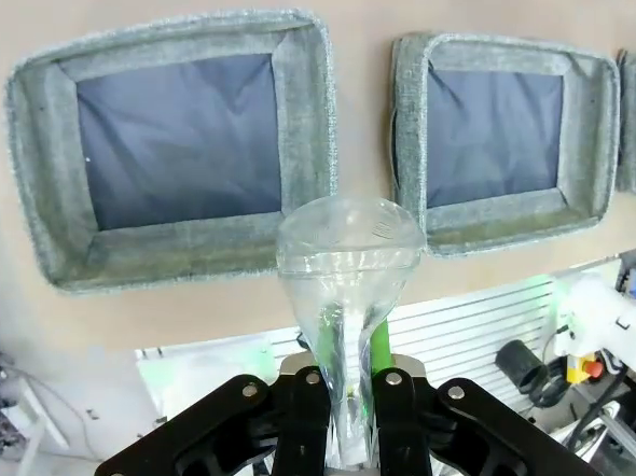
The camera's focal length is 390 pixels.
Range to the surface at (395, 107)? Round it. I'd estimate 0.37 meters.
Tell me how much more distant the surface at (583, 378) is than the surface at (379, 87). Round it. Around 0.38 meters deeper.
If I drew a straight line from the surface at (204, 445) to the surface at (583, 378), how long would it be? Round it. Close to 1.01 meters.
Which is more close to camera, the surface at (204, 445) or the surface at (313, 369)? Closer: the surface at (204, 445)
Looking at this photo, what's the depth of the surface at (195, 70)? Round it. It's roughly 0.34 meters from the lens.
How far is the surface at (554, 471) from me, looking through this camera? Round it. About 0.07 meters.
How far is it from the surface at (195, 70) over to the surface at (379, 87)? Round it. About 0.19 meters.
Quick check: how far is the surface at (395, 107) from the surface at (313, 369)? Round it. It's about 0.32 meters.
